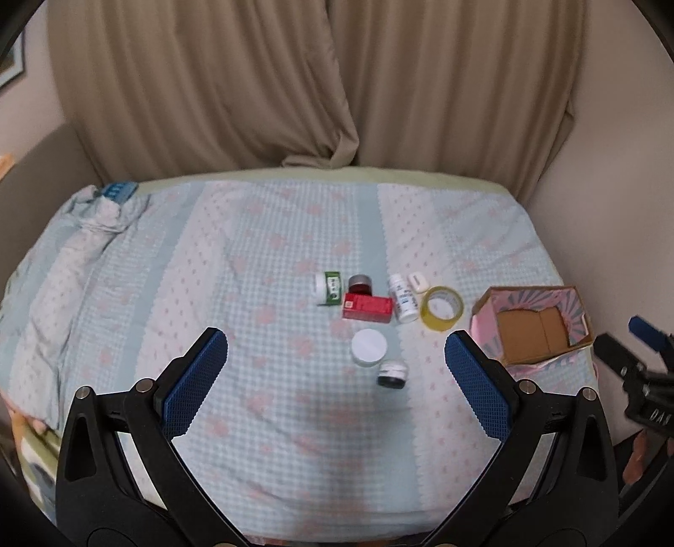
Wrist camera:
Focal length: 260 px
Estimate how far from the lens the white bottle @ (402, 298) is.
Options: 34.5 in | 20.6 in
20.6 in
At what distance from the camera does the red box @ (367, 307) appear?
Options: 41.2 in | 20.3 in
20.3 in
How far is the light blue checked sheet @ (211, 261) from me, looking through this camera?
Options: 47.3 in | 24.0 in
24.0 in
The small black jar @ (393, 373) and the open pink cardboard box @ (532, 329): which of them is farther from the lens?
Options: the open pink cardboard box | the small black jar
the open pink cardboard box
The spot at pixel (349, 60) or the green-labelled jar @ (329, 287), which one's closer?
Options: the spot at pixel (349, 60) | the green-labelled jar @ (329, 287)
the green-labelled jar @ (329, 287)
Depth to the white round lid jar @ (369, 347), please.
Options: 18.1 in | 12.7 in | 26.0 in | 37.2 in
18.1 in
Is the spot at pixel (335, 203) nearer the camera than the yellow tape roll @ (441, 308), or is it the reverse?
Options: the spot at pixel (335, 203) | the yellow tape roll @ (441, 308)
the yellow tape roll @ (441, 308)
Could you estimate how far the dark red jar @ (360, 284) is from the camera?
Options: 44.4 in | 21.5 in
21.5 in
